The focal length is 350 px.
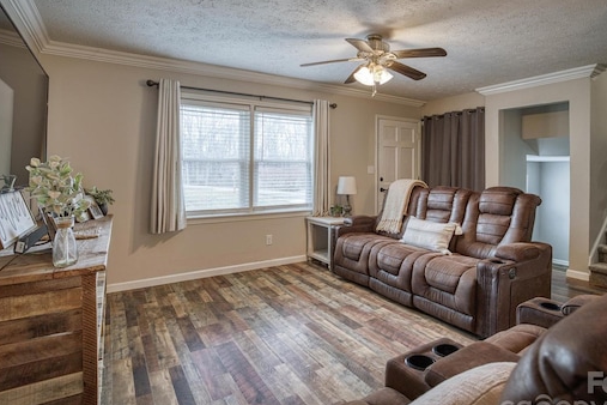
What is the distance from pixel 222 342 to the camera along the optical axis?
2.66m

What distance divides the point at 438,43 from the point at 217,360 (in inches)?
126

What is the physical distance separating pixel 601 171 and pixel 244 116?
442 cm

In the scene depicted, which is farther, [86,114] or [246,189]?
[246,189]

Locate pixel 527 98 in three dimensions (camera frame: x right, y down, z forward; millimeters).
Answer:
(2908, -1344, 4220)

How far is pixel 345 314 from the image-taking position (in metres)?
3.08

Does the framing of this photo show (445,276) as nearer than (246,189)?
Yes

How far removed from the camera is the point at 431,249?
327cm

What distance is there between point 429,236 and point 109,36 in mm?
3480

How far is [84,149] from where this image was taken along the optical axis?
354 centimetres

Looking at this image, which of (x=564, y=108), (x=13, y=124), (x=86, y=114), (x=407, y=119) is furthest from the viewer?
(x=407, y=119)

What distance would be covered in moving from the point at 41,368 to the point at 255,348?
1.34 metres

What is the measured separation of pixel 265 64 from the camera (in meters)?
3.86

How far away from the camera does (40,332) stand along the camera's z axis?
4.91 ft

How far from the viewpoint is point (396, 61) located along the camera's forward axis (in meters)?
3.17

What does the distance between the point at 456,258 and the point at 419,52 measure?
5.83 ft

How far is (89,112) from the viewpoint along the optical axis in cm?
354

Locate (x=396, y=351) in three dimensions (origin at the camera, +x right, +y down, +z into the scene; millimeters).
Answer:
(665, 1043, 2440)

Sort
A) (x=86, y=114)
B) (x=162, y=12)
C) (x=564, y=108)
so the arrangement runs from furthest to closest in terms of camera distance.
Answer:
1. (x=564, y=108)
2. (x=86, y=114)
3. (x=162, y=12)

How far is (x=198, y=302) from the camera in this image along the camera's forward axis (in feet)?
11.3

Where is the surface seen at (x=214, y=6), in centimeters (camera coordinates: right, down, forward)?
(-64, -143, 251)

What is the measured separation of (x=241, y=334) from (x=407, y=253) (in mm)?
1621

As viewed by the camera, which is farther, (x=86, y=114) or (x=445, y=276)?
(x=86, y=114)
